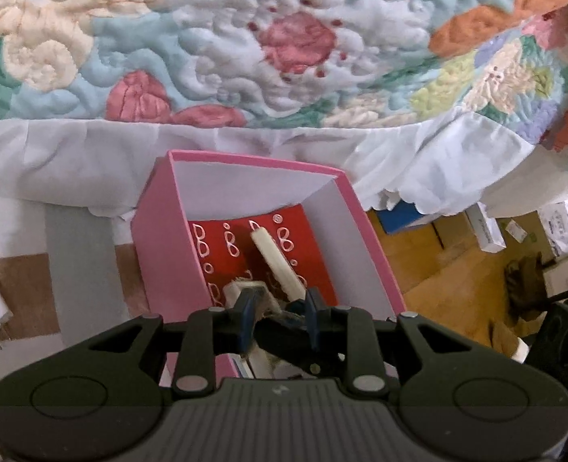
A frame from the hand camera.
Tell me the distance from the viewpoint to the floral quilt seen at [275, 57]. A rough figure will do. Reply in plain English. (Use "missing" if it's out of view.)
The z-distance from the camera to the floral quilt seen at [275, 57] is 0.16 m.

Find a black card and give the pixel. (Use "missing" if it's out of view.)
missing

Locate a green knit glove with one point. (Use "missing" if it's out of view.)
missing

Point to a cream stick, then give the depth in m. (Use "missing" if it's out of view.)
[275, 259], 0.29 m

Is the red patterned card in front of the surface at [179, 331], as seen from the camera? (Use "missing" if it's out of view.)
No.

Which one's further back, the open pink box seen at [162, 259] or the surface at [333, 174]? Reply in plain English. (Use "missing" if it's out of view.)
Between the open pink box seen at [162, 259] and the surface at [333, 174], the one lying at greater depth is the surface at [333, 174].

